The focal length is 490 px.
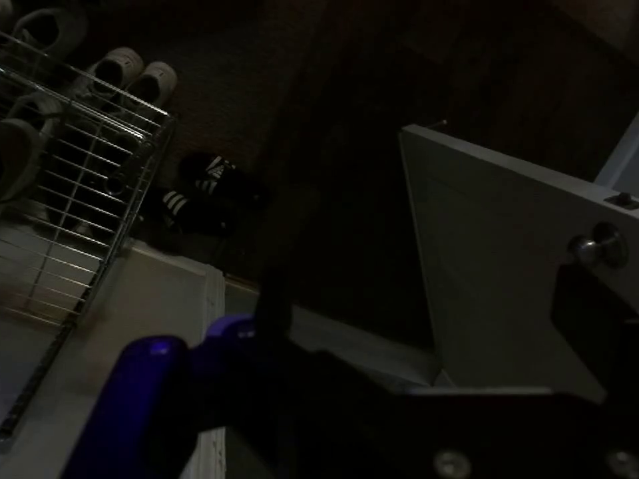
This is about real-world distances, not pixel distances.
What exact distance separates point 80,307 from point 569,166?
1.61 m

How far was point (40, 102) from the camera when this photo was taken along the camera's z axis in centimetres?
115.5

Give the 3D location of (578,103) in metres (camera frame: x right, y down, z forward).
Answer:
(0.889, -0.467, 1.650)

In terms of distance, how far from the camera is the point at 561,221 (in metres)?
0.79

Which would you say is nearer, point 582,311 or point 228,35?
point 582,311

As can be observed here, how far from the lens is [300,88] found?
1.46 m

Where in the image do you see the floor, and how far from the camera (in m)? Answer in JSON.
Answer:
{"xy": [344, 86], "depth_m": 1.485}

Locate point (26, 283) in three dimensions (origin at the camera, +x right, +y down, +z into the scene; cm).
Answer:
(-62.9, 9.4, 107.3)

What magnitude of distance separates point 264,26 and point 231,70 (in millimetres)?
155

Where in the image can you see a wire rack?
(121, 227)

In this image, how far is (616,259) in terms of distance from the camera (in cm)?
68.1

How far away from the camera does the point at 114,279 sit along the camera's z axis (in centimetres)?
126.3

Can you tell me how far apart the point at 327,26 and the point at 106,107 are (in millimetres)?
656

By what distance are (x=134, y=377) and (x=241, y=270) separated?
5.063 ft

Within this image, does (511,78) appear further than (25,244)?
Yes

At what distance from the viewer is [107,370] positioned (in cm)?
93.4

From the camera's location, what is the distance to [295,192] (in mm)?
1566

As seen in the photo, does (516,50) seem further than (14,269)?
Yes

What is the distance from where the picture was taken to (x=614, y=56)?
1618 millimetres
